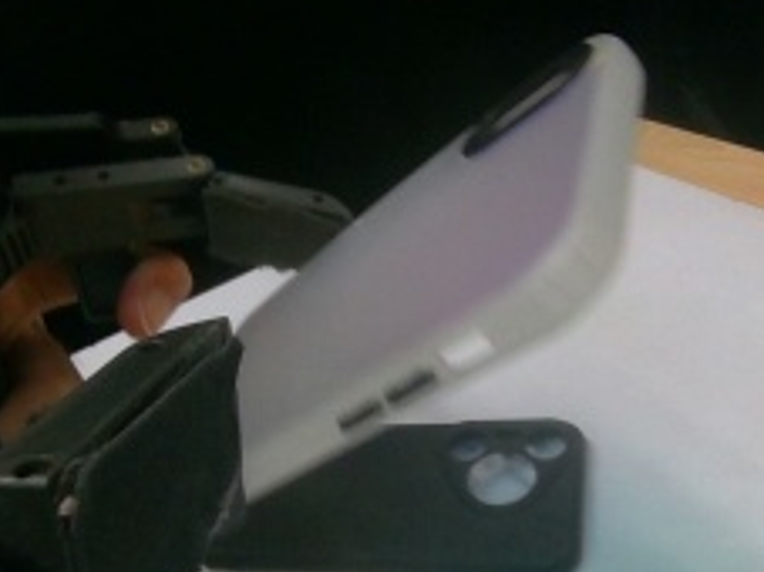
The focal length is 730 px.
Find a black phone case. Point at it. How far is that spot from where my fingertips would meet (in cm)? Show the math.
Where the fingertips would meet: pixel (530, 360), depth ~ 11.2 cm
Black phone case: pixel (445, 499), depth ~ 30.5 cm
Forward = object depth - fingertip depth = 30.5 - 11.2 = 19.3 cm
Right of the fingertips ~ -2.0 cm
Down from the fingertips ~ 6.9 cm
Straight-line distance = sqrt(forward**2 + right**2 + down**2) = sqrt(19.3**2 + (-2.0)**2 + 6.9**2) = 20.6 cm
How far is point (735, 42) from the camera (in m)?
1.476
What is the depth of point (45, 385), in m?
0.197
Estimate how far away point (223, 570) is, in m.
0.310
